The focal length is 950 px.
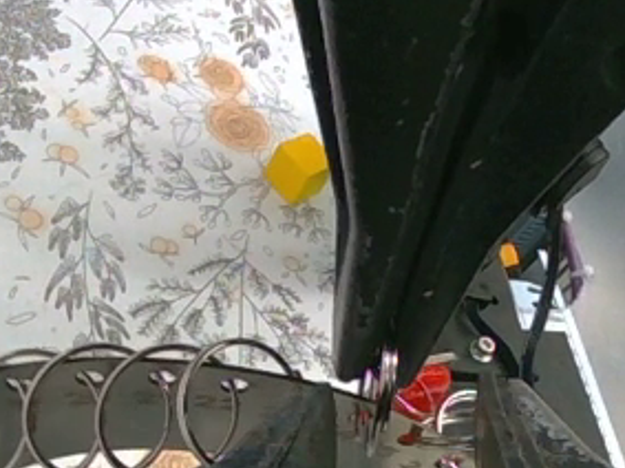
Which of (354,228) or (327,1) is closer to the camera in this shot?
(327,1)

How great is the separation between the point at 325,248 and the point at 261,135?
0.271ft

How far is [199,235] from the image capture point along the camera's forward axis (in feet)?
1.60

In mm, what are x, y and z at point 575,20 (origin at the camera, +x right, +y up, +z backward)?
(27, 22, -95)

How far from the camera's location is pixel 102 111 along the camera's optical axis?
515mm

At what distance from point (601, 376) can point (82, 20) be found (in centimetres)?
35.9

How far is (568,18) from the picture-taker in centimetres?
9.5

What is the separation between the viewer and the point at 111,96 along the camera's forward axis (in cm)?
52.7

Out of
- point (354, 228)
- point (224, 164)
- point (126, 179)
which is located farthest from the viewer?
point (224, 164)

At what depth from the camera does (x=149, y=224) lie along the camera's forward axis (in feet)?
1.57

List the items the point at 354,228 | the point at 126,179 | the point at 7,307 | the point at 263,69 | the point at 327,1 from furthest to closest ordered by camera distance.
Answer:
the point at 263,69 → the point at 126,179 → the point at 7,307 → the point at 354,228 → the point at 327,1

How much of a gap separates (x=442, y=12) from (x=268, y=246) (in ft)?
1.34

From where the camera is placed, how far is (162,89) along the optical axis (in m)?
0.55

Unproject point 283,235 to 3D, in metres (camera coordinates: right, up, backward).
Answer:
(-0.014, -0.001, -0.510)

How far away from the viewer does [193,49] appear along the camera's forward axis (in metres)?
0.58

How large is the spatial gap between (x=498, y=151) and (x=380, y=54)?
0.02 metres

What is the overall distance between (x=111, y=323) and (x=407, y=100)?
345 millimetres

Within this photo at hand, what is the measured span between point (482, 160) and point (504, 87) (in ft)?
0.04

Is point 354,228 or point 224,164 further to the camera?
point 224,164

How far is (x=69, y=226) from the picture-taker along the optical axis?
1.508 ft

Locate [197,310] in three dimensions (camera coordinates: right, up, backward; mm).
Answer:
(-53, -36, -457)

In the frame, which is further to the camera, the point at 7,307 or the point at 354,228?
the point at 7,307

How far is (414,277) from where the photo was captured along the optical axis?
13.4 cm
